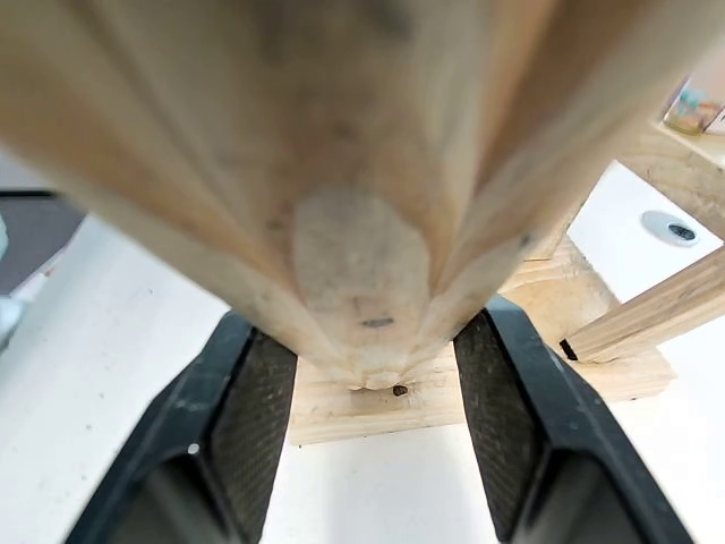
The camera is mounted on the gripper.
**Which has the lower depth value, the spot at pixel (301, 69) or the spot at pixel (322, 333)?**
The spot at pixel (301, 69)

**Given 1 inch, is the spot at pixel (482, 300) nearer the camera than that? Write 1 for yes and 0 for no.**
0

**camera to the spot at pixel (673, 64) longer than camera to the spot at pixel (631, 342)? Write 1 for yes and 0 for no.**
0

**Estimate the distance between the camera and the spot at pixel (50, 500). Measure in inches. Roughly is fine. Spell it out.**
Seven inches

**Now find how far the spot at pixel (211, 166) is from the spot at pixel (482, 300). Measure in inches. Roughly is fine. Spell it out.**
Two inches

